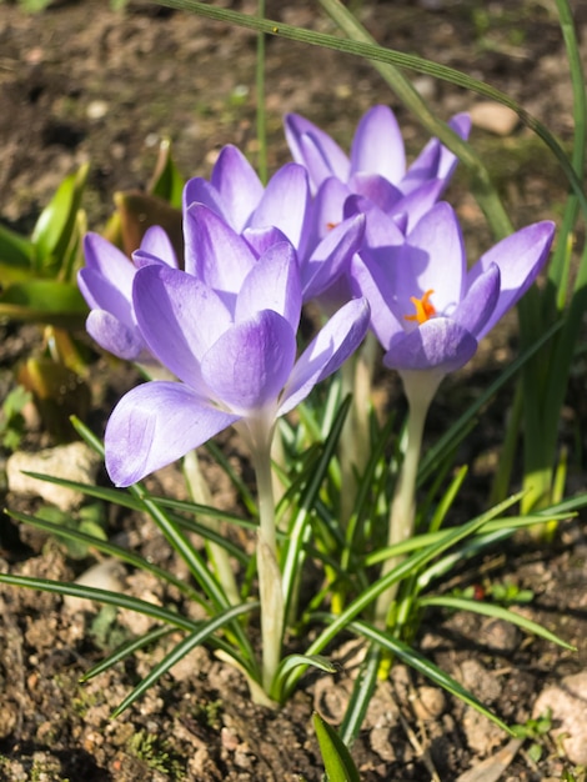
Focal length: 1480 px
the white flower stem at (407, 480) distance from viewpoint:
0.396 m.
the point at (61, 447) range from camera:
0.498 m.
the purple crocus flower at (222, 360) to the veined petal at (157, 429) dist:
0.020 m.
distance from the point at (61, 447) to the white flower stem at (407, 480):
0.149 m.
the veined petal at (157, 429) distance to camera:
0.316 m.
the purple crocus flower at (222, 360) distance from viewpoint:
0.319 m.
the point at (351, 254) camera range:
0.353 m.
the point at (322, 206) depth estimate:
0.382 m.
